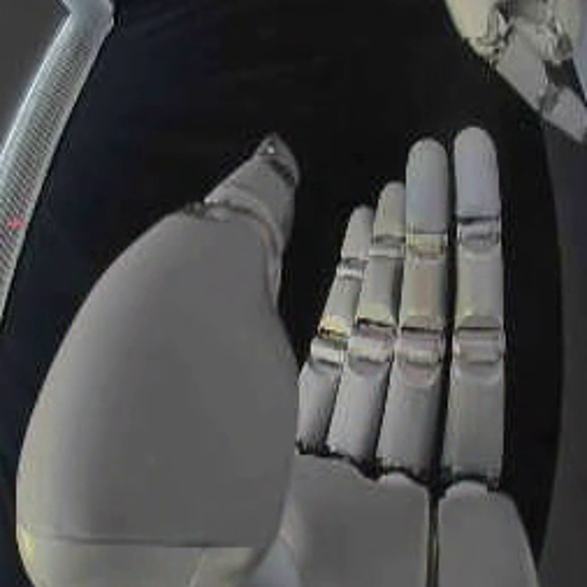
Question: How far from the camera would you say pixel (149, 59) is in cm? Number only.
Answer: 104.4

Question: Please tell me the depth of pixel (309, 73) as seen from the camera. I need it in cm. Number only.
Answer: 77.5

Question: Depth-wise, which is further back, pixel (216, 100) or pixel (82, 96)?
Answer: pixel (82, 96)

Question: how far away is pixel (96, 98) from the camera in this shot
I need it in cm. Number only.
Answer: 110.9

Question: For this image, determine the depth of pixel (261, 22). I need it in cm. Number only.
Answer: 88.8

Question: Need depth of pixel (335, 96) from the camera. I need it in cm. Number only.
Answer: 73.2

Question: What's the distance between pixel (96, 98) and pixel (261, 22) in cm? Number only.
Answer: 80.9

